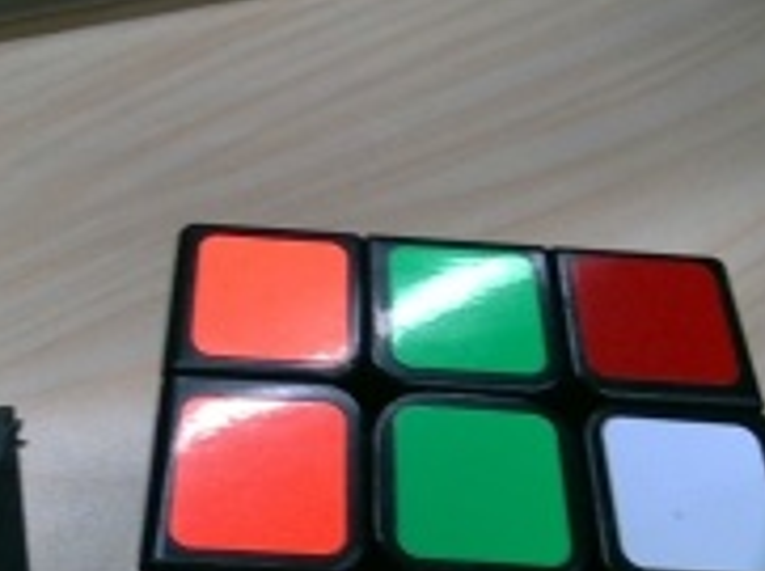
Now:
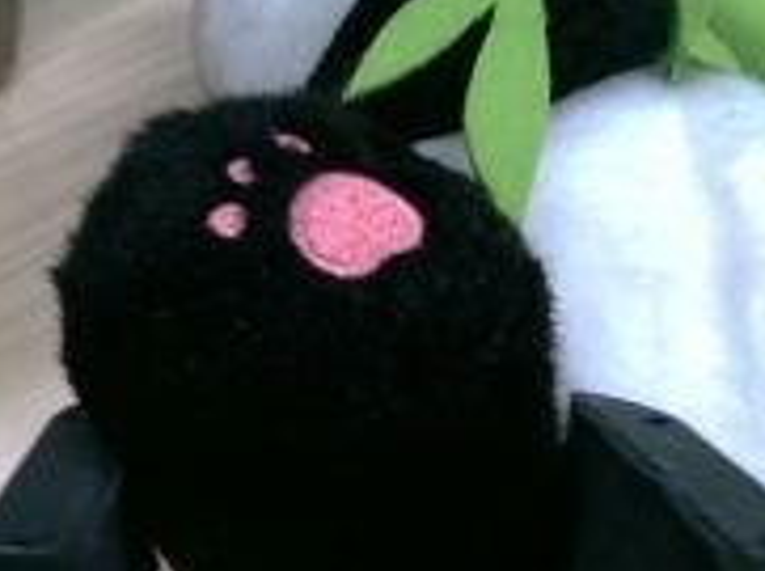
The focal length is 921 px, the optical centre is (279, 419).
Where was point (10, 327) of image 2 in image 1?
[679, 135]
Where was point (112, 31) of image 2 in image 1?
out of view
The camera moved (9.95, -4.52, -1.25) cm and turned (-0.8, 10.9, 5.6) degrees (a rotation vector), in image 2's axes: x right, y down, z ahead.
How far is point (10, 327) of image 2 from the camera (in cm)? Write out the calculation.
In image 1: (679, 135)
Lens distortion: small
Without the rotation = (679, 135) rotated by (0.8, -10.9, -5.6) degrees = (458, 110)
Disparity in x = 458 - 10 = 448 px
Pixels from centre = 458 - 279 = 179 px
Depth = (focal length * move right - pixels from centre * move ahead) / disparity = (921 * 9.95 - 179 * (-1.25)) / 448 = (9163.95 - (-223.75)) / 448 = 9387.7 / 448 = 21.0 cm
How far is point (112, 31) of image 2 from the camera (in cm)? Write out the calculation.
In image 1: out of view, so can't triangulate
Depth by eye: about 26.3 cm
